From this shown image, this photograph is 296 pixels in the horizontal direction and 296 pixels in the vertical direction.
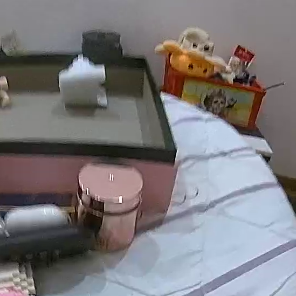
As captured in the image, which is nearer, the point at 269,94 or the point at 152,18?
the point at 152,18

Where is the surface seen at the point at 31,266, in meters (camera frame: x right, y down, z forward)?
(-0.073, 0.074, 0.190)

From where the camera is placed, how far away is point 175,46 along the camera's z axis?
1.020 m

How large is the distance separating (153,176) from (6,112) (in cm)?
22.3

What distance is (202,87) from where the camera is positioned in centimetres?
107.8

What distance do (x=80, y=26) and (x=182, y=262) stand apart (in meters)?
1.108

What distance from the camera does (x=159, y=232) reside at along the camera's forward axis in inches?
9.92

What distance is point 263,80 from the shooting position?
1327 millimetres

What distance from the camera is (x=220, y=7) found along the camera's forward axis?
1.168 metres

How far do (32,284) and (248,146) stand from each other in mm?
298

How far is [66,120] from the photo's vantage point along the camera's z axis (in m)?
0.374

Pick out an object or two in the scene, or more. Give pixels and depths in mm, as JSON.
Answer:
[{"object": "shiny rose-gold round tin", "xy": [108, 206], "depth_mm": 209}]

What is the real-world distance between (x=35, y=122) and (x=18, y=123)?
19 mm

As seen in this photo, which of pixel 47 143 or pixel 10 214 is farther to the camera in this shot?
pixel 47 143

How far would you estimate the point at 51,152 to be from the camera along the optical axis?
238 millimetres

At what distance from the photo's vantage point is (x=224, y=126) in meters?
0.420

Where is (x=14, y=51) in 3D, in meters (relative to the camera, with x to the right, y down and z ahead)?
(-0.451, -0.375, 1.118)

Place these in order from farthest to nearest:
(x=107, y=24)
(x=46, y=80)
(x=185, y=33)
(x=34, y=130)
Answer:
(x=107, y=24), (x=185, y=33), (x=46, y=80), (x=34, y=130)
